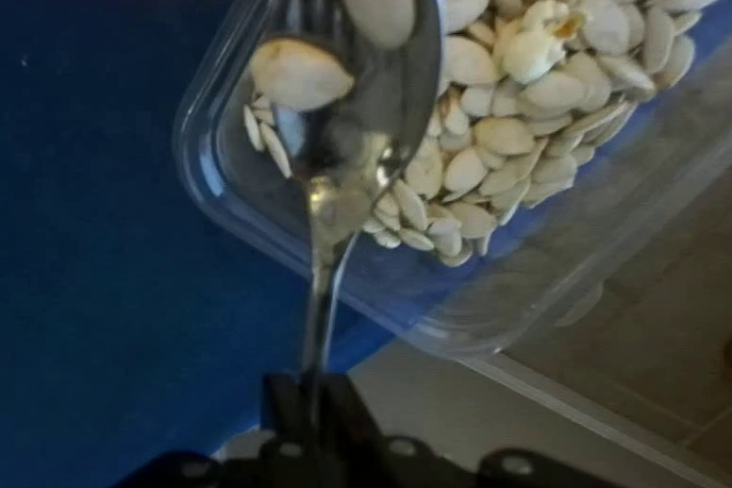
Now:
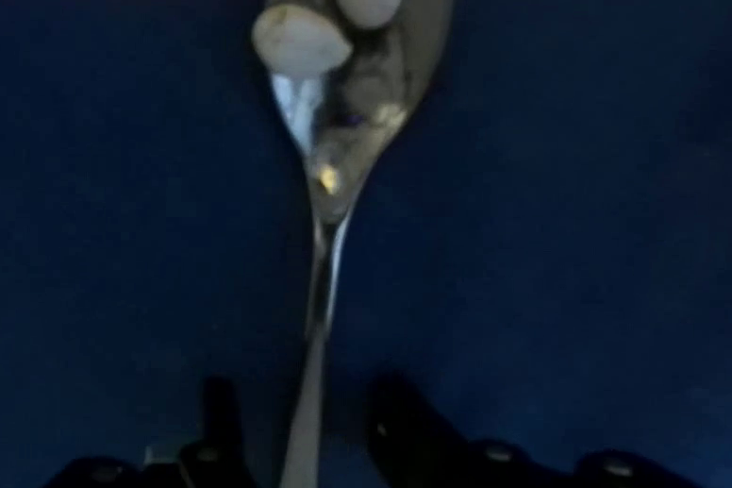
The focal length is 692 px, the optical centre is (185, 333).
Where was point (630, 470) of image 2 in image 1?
on the gripper
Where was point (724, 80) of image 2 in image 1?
[186, 84]
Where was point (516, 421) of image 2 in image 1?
[154, 257]
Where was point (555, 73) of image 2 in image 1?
[116, 84]
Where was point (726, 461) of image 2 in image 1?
[250, 266]
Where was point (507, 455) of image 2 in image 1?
on the gripper
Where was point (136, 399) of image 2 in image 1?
out of view
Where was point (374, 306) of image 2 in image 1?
[72, 203]
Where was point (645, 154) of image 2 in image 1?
[166, 119]
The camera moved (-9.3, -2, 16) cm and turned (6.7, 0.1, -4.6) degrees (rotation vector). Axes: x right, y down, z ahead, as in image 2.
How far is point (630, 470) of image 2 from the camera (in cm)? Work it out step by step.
In image 1: it moves with the camera, so can't triangulate
Depth by eye ≈ 11.8 cm
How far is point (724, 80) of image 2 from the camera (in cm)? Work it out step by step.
In image 1: (186, 84)
Lens distortion: small
Corrected for the turn = (186, 84) rotated by (-6.7, -0.1, 4.6) degrees = (201, 173)
Parallax in x = 201 - 724 = -523 px
Pixels from centre = 201 - 185 = 16 px
Depth = (focal length × move right - pixels from centre × move ahead) / parallax = (692 × (-9.3) - 16 × 16) / (-523) = (-6435.6 - 256) / (-523) = -6691.6 / (-523) = 12.8 cm
